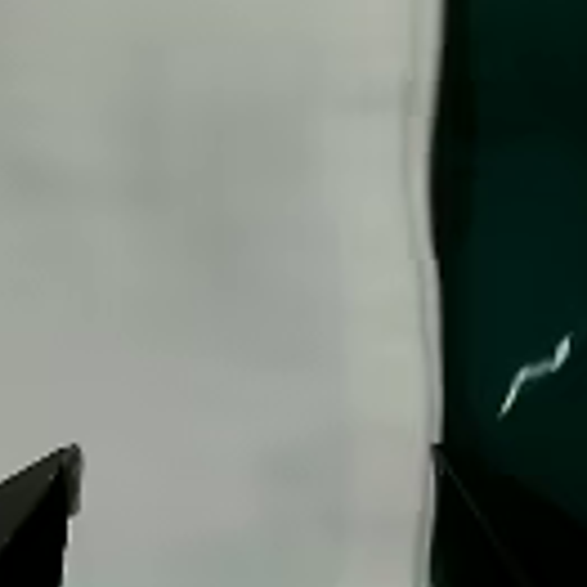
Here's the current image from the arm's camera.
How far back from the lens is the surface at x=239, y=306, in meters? 0.293
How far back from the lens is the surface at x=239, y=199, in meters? 0.284
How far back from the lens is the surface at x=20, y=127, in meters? 0.287
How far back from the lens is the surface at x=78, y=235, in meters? 0.294
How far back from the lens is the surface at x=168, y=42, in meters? 0.273
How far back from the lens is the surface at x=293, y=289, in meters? 0.288
